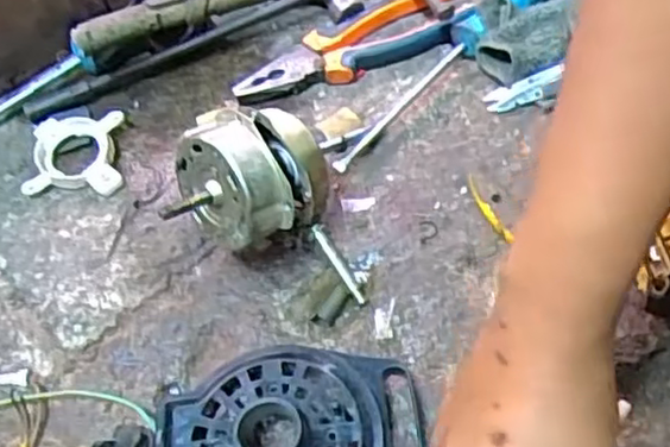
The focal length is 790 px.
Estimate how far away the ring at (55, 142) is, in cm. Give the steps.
Endpoints: (22, 184), (123, 184)
Actual size ≈ 6.9 cm
Apparent size = 123 - 22 = 101 px
Distance = focal length * actual size / apparent size = 790 * 6.9 / 101 = 54.0 cm
